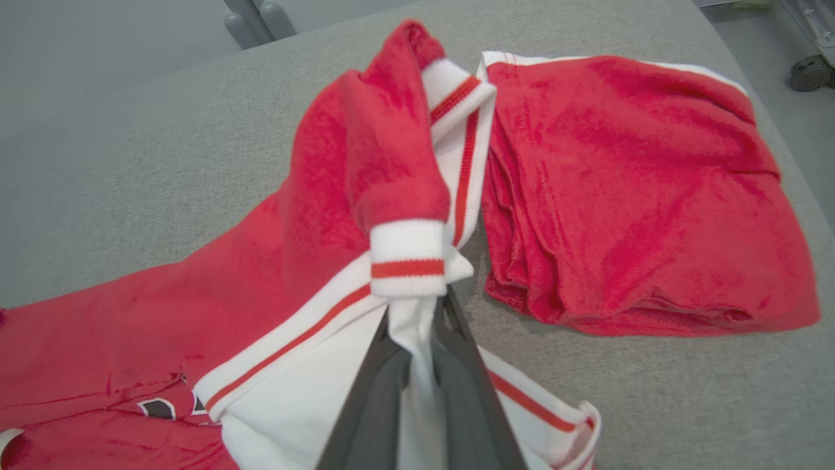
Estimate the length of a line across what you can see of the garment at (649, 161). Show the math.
Real span ~ 13.1 cm
Edges: (649, 62), (649, 334)
Span in the image = 334 - 62 = 272 px
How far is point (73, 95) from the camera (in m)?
0.646
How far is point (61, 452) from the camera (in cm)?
17.6
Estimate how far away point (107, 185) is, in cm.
26.4
